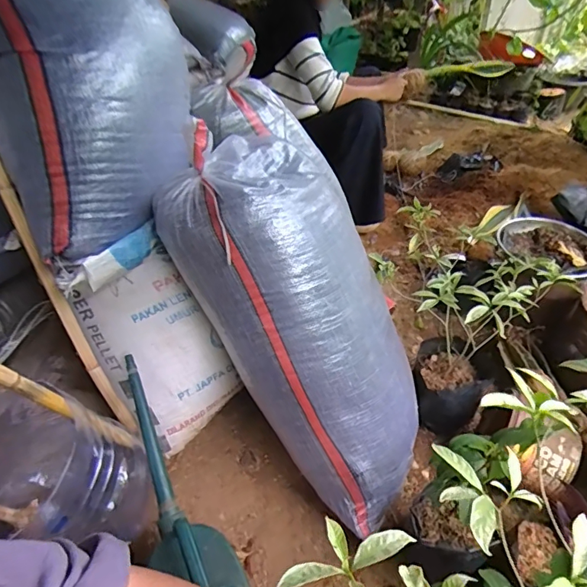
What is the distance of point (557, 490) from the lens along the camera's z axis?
2.512ft

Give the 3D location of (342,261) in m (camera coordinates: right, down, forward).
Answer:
(0.079, -0.052, 0.725)

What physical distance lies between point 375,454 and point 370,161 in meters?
0.928

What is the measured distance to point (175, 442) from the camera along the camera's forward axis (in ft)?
2.848

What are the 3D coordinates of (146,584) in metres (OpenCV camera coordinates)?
(-0.121, 0.239, 0.368)

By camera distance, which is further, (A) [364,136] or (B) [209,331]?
(A) [364,136]

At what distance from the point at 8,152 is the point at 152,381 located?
1.462 feet

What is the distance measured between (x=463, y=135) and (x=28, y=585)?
2460mm

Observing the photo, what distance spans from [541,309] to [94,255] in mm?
1017

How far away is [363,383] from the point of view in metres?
0.718

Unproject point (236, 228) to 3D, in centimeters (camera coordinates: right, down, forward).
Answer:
(-8.2, -9.4, 64.5)

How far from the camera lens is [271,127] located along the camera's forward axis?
0.974 m

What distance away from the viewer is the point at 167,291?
83.0 centimetres

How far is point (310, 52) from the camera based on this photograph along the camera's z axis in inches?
52.37

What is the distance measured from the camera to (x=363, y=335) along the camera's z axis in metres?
0.718

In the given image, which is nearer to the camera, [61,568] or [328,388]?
[61,568]

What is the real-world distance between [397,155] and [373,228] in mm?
707

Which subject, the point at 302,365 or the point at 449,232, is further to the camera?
the point at 449,232

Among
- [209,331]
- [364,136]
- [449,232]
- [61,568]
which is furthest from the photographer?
[449,232]

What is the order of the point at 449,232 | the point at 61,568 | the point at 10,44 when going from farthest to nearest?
1. the point at 449,232
2. the point at 10,44
3. the point at 61,568

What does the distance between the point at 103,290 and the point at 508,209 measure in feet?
4.567

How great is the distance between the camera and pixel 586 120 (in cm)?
198.1

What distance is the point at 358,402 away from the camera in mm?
717
